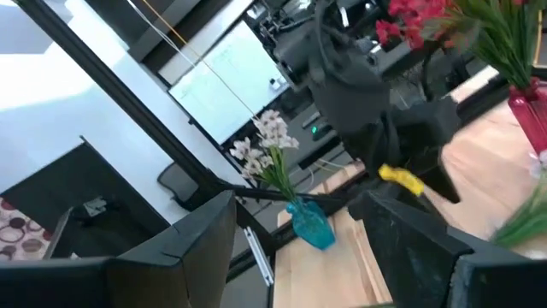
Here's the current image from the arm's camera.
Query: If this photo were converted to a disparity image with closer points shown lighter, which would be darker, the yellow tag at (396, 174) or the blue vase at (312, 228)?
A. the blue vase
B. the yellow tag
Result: A
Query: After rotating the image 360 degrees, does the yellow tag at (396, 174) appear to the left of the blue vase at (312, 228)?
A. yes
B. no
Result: B
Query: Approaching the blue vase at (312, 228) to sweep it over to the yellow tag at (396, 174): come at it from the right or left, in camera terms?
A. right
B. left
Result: B
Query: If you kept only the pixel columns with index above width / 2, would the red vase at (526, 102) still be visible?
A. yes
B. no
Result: A
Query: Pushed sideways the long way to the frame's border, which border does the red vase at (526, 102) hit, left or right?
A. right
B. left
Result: B
